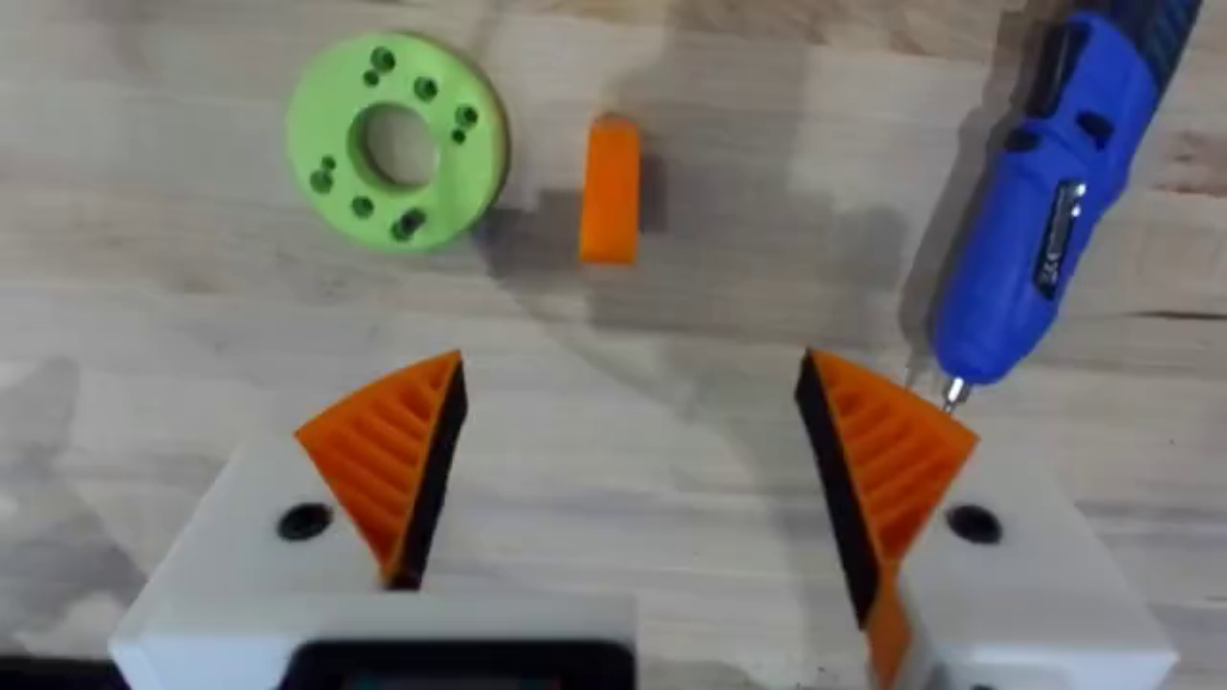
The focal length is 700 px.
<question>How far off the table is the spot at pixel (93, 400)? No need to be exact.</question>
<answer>0.00 m.</answer>
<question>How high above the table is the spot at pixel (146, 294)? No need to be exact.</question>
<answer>0.00 m.</answer>
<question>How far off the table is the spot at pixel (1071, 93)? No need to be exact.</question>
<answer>0.03 m.</answer>
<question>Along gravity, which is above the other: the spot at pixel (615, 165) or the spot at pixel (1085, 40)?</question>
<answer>The spot at pixel (615, 165).</answer>
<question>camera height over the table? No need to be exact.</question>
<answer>0.32 m.</answer>
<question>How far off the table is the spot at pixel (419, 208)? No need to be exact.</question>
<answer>0.02 m.</answer>
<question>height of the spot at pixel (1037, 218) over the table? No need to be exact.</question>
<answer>0.04 m.</answer>
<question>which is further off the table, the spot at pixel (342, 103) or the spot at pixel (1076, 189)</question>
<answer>The spot at pixel (1076, 189).</answer>
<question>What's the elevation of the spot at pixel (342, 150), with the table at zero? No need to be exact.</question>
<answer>0.02 m.</answer>
